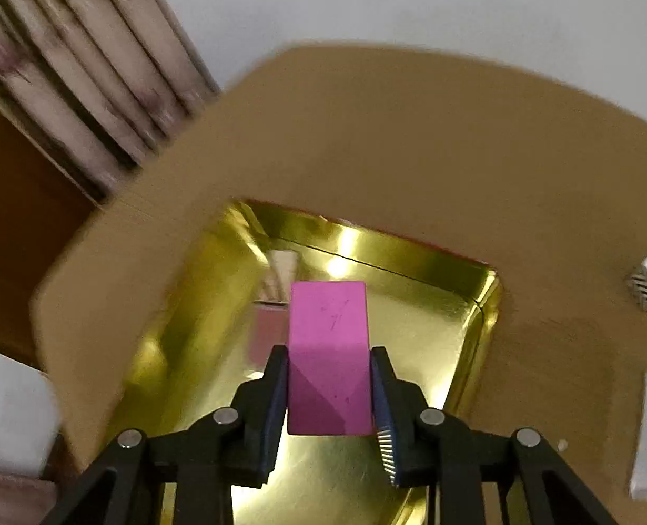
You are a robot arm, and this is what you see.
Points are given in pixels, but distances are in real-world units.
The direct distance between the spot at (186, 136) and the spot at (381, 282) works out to 38 cm.
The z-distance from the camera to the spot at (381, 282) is 22 cm.
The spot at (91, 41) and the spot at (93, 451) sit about 68 cm from each other.
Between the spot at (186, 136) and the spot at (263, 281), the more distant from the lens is the spot at (186, 136).
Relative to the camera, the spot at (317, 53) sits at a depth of 44 cm.
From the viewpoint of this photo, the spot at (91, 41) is 40 cm away.
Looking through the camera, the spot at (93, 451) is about 21 cm away.
